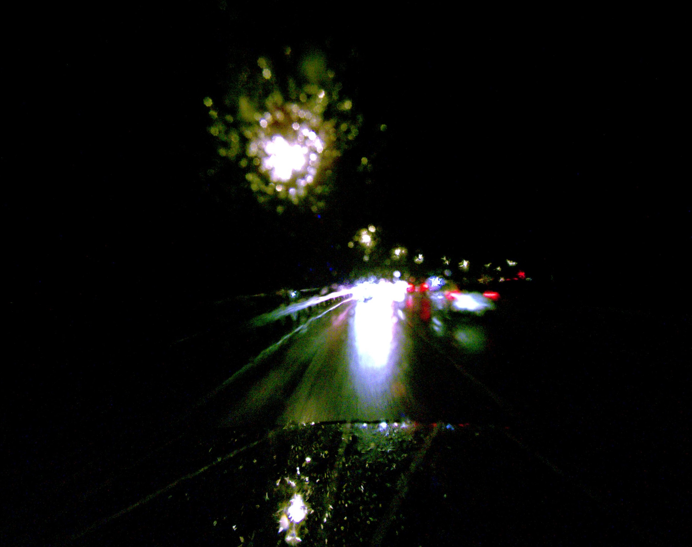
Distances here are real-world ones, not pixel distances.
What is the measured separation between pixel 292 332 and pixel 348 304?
10.9 m

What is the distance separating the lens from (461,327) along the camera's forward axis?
30.1ft

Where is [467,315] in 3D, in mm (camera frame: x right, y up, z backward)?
(4080, -1398, -9024)

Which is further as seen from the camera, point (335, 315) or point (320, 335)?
point (335, 315)

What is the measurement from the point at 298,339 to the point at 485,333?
19.9 feet

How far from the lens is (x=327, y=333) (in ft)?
29.5

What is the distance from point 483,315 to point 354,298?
16.2 m

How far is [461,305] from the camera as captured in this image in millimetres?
9158

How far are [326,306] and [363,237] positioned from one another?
94.0 feet

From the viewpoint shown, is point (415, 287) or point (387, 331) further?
point (415, 287)

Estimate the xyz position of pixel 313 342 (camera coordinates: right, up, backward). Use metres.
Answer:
(-0.94, -1.97, -7.71)

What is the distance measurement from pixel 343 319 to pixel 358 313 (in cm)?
222

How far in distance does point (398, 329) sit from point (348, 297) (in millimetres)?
17255

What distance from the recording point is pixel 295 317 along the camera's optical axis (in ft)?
40.3

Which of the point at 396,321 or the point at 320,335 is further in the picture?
the point at 396,321

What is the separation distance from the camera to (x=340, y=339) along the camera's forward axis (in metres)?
7.85

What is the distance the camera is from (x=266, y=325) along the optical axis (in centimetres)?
769

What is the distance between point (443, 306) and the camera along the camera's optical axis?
1088 centimetres

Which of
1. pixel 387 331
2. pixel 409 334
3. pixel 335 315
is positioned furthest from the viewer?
pixel 335 315

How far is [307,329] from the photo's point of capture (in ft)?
32.3

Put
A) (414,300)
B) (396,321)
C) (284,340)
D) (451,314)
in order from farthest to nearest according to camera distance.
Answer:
1. (414,300)
2. (396,321)
3. (451,314)
4. (284,340)

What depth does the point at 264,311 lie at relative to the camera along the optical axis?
49.3 feet

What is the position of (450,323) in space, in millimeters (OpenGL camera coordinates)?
(3860, -1844, -9890)
